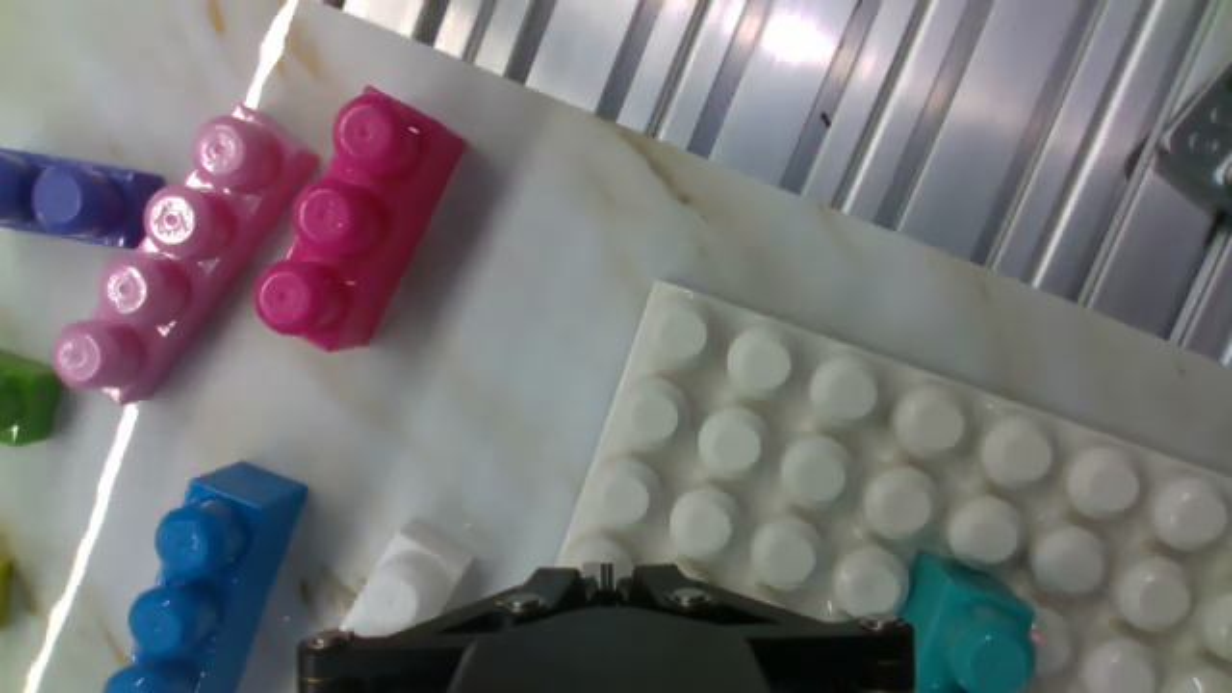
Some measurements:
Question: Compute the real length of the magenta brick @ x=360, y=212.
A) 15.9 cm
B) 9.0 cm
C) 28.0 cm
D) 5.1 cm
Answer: B

